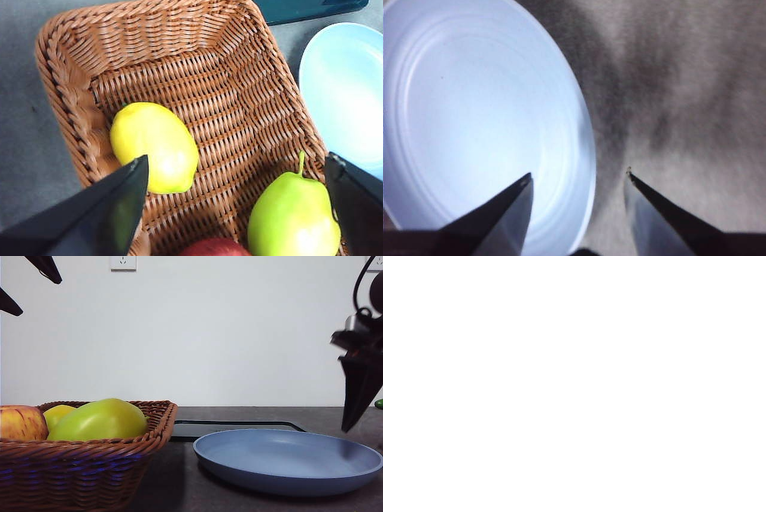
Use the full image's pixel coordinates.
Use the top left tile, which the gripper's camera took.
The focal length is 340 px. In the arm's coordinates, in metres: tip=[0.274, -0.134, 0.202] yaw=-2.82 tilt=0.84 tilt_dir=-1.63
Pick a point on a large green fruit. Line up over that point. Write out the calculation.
Large green fruit: at (293, 227)
Spot straight below the gripper: (153, 209)
Offset right in the image ≈ 0.096 m
Offset up in the image ≈ -0.015 m
Image right, in the arm's axes = (cos(yaw), sin(yaw)) = (cos(-2.82), sin(-2.82)) = (-0.949, -0.316)
Image up, in the arm's axes = (-sin(yaw), cos(yaw)) = (0.316, -0.949)
Move = offset right * image right + offset up * image up = 0.096 * (-0.949, -0.316) + (-0.015) * (0.316, -0.949) = (-0.096, -0.016) m
New position = tip + move = (0.274, -0.134) + (-0.096, -0.016) = (0.178, -0.150) m
Distance to move = sqrt((-0.096)^2 + (-0.016)^2) = 0.097 m
Lined up before the move (within 0.02 m)? 0.097 >= 0.02, so no
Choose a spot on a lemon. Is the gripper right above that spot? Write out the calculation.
Lemon: at (154, 147)
Spot straight below the gripper: (153, 209)
Offset right in the image ≈ -0.014 m
Offset up in the image ≈ 0.037 m
Image right, in the arm's axes = (cos(yaw), sin(yaw)) = (cos(-2.82), sin(-2.82)) = (-0.949, -0.316)
Image up, in the arm's axes = (-sin(yaw), cos(yaw)) = (0.316, -0.949)
Move = offset right * image right + offset up * image up = -0.014 * (-0.949, -0.316) + 0.037 * (0.316, -0.949) = (0.025, -0.031) m
New position = tip + move = (0.274, -0.134) + (0.025, -0.031) = (0.299, -0.165) m
Distance to move = sqrt(0.025^2 + (-0.031)^2) = 0.040 m
Lined up (within 0.02 m)? 0.040 >= 0.02, so no
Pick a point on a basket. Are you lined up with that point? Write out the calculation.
Basket: at (58, 64)
Spot straight below the gripper: (153, 209)
Offset right in the image ≈ -0.086 m
Offset up in the image ≈ 0.091 m
Image right, in the arm's axes = (cos(yaw), sin(yaw)) = (cos(-2.82), sin(-2.82)) = (-0.949, -0.316)
Image up, in the arm's axes = (-sin(yaw), cos(yaw)) = (0.316, -0.949)
Move = offset right * image right + offset up * image up = -0.086 * (-0.949, -0.316) + 0.091 * (0.316, -0.949) = (0.110, -0.059) m
New position = tip + move = (0.274, -0.134) + (0.110, -0.059) = (0.384, -0.193) m
Distance to move = sqrt(0.110^2 + (-0.059)^2) = 0.125 m
Lined up (within 0.02 m)? 0.125 >= 0.02, so no
